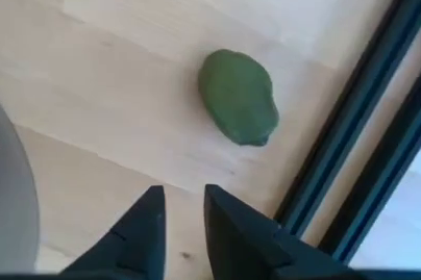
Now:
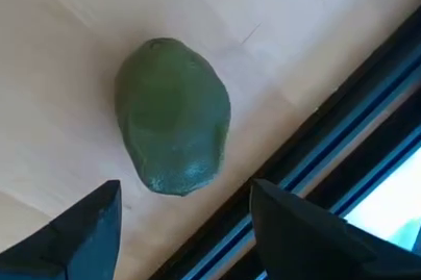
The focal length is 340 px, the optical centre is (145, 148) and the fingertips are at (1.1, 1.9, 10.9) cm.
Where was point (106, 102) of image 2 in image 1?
[195, 100]
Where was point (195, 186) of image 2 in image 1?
[266, 133]
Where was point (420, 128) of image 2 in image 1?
out of view
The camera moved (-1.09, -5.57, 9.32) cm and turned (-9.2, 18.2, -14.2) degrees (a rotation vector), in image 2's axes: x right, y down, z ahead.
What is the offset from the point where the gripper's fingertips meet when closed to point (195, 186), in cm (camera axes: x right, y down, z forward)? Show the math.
Same point in image 1: (266, 133)
Lens distortion: small
Corrected for the turn = (266, 133) rotated by (9.2, -18.2, 14.2) degrees = (162, 96)
Disparity in y = 96 − 186 = -90 px
Pixels from centre = 96 − 148 = -52 px
Depth = (focal length × move down − pixels from centre × move ahead) / disparity = (340 × (-5.57) − (-52) × 9.32) / (-90) = (-1893.8 − (-484.64)) / (-90) = -1409.16 / (-90) = 15.7 cm
Right of the camera = (x − centre x) × depth / focal length = (195 − 145) × 15.7 / 340 = 2.3 cm
Down from the camera = (y − centre y) × depth / focal length = (186 − 148) × 15.7 / 340 = 1.8 cm
From the fingertips = (right, down, depth) − fingertips = (2.3, 1.8, 15.7) − (1.1, 1.9, 10.9) = (1.2, -0.1, 4.8) cm
Is that point where the fingertips would close? no
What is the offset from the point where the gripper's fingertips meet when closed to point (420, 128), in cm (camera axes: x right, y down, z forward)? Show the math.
Same point in image 1: out of view, so can't triangulate
Depth ≈ 21.7 cm
Right of the camera ≈ 17.9 cm
Down from the camera ≈ -1.3 cm
From the fingertips = (right, down, depth) − fingertips = (17.9, -1.3, 21.7) − (1.1, 1.9, 10.9) = (16.8, -3.2, 10.8) cm
Is that point where the fingertips would close? no
